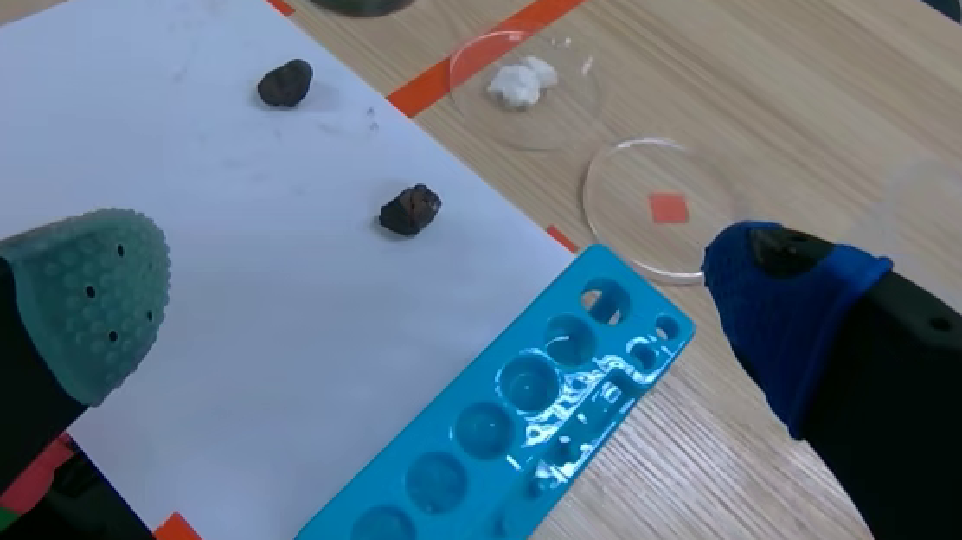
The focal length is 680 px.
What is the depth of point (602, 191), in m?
0.371
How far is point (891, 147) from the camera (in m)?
0.435
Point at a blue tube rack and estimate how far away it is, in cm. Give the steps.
Position in the image: (509, 456)
Opposite edges: (424, 409), (547, 515)
Span in pixels = sqrt((547 - 424)^2 + (515 - 409)^2) = 162 px
Actual span ≈ 5.3 cm
Distance from the camera = focal length * actual span / span in pixels = 680 * 5.3 / 162 = 22.2 cm
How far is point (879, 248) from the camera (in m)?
0.388
